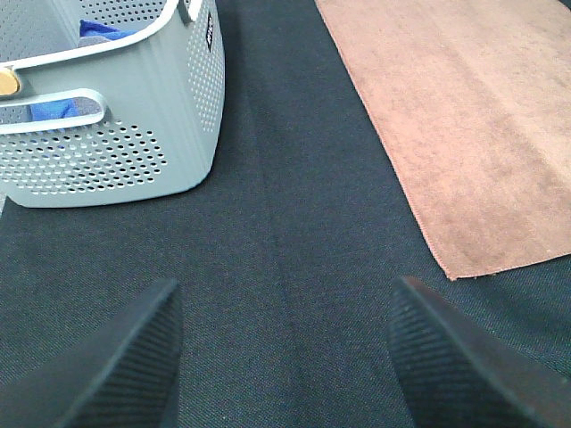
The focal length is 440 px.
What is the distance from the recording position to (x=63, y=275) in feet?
1.341

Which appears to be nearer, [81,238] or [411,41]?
[81,238]

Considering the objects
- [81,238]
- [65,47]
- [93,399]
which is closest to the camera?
[93,399]

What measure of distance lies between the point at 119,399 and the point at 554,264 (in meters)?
0.397

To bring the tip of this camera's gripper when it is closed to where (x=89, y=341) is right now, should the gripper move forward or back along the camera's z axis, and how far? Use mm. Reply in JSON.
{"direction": "back", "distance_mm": 36}

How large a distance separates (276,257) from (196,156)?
12.4cm

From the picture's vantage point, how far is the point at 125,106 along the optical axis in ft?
1.143

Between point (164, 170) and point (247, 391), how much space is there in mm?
209

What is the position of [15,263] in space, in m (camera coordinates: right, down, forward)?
(-0.255, 0.066, 0.423)

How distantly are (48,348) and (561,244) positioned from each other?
0.444 m

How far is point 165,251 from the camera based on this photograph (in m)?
0.414

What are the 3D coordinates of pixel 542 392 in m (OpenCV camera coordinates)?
(0.039, 0.030, 0.068)

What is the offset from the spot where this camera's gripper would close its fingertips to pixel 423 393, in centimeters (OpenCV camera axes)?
(3.1, 1.3, -2.1)

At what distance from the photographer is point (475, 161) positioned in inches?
18.19

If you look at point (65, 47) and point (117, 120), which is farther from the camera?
point (65, 47)

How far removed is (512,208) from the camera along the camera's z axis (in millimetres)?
423

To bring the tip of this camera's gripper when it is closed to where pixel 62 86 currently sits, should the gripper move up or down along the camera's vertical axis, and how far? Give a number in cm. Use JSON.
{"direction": "up", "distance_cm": 11.1}

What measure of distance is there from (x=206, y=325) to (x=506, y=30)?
543 millimetres

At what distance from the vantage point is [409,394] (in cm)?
10.7

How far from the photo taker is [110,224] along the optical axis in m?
0.442

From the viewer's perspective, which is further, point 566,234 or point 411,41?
point 411,41

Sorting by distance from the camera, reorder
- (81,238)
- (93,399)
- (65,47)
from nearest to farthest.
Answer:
(93,399)
(81,238)
(65,47)

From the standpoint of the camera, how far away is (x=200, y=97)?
1.360 feet

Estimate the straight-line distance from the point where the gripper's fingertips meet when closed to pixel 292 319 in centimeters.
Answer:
24.7

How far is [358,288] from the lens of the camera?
0.371 m

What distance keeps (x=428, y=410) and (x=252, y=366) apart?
0.856 ft

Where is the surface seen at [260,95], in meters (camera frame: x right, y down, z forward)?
(-0.030, -0.123, 0.547)
